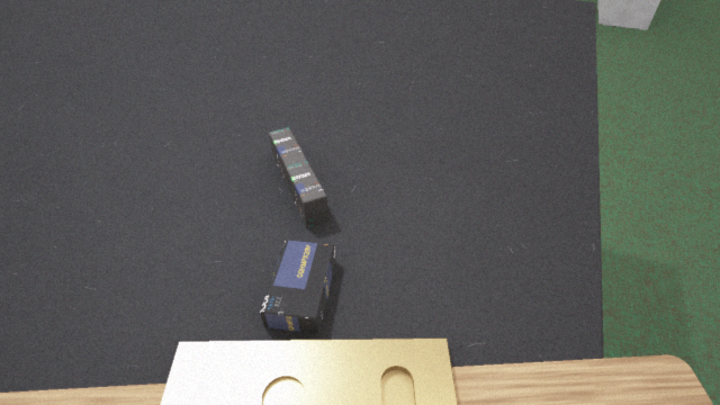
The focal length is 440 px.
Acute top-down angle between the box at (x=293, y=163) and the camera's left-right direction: 67 deg
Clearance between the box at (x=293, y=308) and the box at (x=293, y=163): 3.1 centimetres
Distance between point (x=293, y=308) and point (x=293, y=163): 14.2 centimetres
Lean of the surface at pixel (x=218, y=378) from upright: 90 deg
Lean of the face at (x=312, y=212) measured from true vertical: 0 deg
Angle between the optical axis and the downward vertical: 46 deg
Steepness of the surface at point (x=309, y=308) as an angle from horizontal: 0 deg
